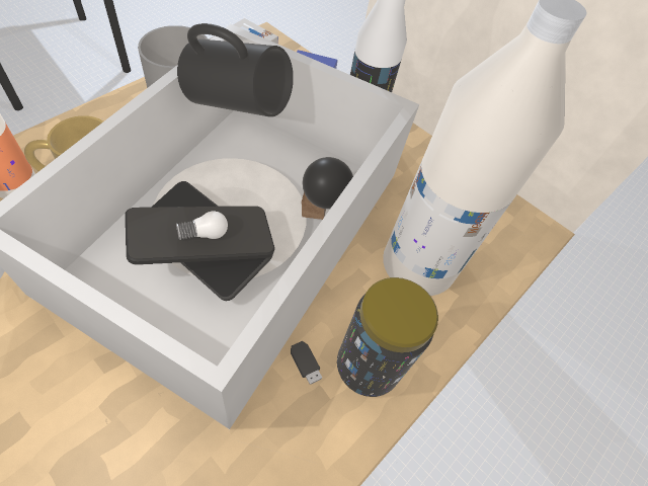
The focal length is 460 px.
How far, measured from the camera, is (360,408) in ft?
1.482

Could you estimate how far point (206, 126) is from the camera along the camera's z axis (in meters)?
0.613

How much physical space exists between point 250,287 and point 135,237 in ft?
0.441

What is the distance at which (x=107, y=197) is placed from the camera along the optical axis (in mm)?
500

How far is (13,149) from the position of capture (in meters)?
0.500

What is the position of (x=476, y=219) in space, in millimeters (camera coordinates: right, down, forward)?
(133, -21, 411)

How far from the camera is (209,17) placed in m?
1.884

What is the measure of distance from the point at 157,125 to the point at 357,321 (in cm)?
32.6

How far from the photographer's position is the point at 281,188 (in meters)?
0.575

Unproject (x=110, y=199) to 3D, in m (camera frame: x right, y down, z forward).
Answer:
(-0.238, -0.048, 0.506)

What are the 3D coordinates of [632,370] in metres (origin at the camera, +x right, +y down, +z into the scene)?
(0.787, 0.325, 1.222)

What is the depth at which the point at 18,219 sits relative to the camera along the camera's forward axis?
403 mm

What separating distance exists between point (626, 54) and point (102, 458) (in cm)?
87.9

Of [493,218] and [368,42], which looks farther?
[368,42]

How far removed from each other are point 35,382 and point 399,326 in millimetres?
344

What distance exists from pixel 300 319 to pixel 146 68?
36.7 cm

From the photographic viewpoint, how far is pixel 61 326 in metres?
0.459

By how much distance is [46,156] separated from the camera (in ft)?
1.897

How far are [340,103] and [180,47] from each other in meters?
0.245
